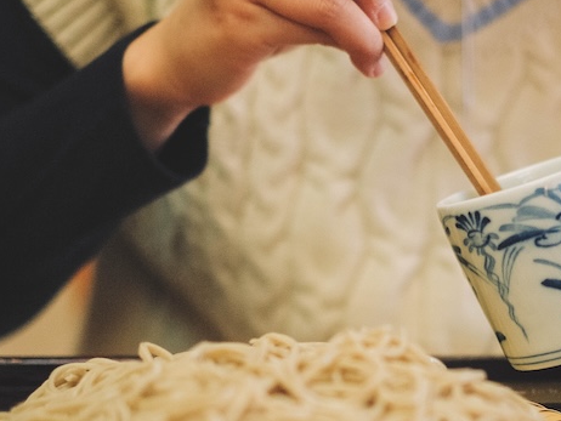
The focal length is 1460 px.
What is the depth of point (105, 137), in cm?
66.2
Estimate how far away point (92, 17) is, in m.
0.758
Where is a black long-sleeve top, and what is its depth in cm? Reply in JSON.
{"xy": [55, 166], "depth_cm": 67.9}
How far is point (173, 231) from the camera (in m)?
0.814
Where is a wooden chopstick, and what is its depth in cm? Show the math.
Location: (438, 112)
Opposite edges: (385, 29), (489, 192)
Size in pixels = sqrt((489 - 385)**2 + (192 - 29)**2) = 193 px
Actual size ~ 7.7 cm
Distance = focal length * actual size / size in pixels = 1460 * 7.7 / 193 = 58.2 cm
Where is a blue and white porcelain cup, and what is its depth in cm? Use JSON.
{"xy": [554, 259], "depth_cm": 52.1}
